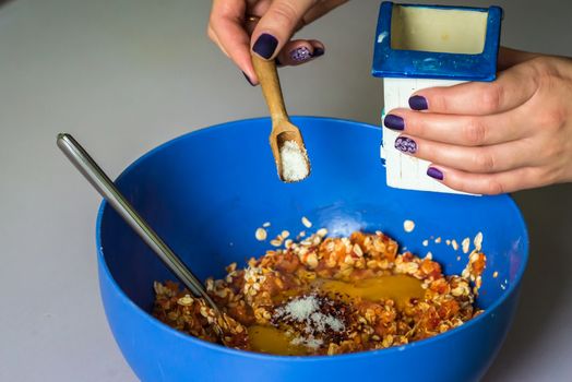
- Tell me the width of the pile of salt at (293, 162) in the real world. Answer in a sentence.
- A grasp on the pile of salt at (293, 162) requires a jaw opening of about 1.5 centimetres.
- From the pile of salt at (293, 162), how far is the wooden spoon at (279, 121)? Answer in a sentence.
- The pile of salt at (293, 162) and the wooden spoon at (279, 121) are 2.7 centimetres apart.
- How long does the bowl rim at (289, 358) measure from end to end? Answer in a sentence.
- The span of the bowl rim at (289, 358) along its longest direction is 22.9 centimetres.
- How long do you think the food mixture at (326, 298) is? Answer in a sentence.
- The length of the food mixture at (326, 298) is about 20.5 centimetres.
